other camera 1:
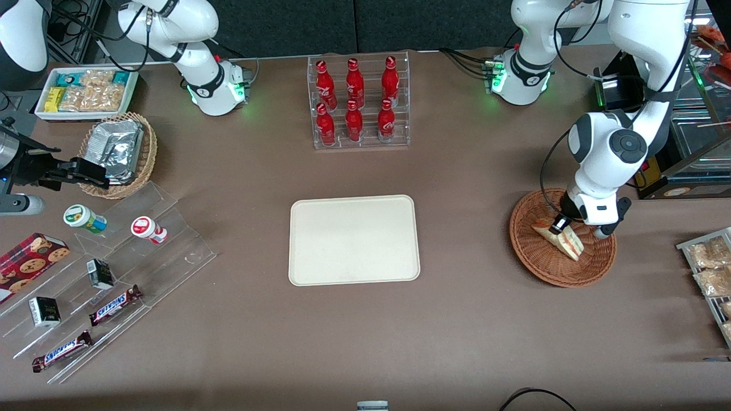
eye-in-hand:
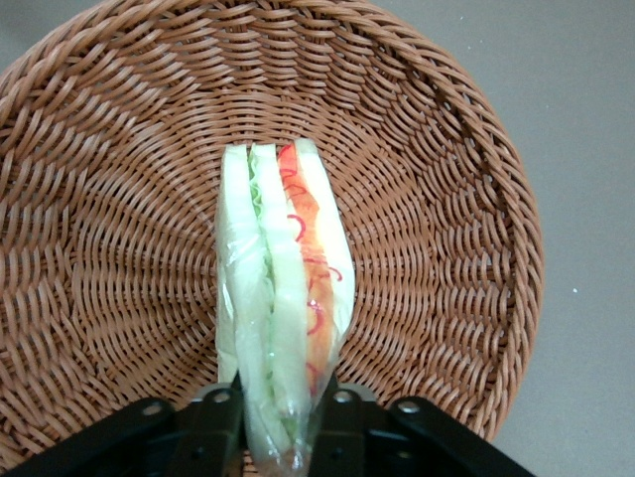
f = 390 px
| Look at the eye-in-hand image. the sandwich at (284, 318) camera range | 136 mm |
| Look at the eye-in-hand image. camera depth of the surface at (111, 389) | 221 mm |
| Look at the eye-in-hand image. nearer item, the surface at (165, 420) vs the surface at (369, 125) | The surface at (165, 420) |
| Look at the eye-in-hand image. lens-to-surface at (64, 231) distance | 216 mm |
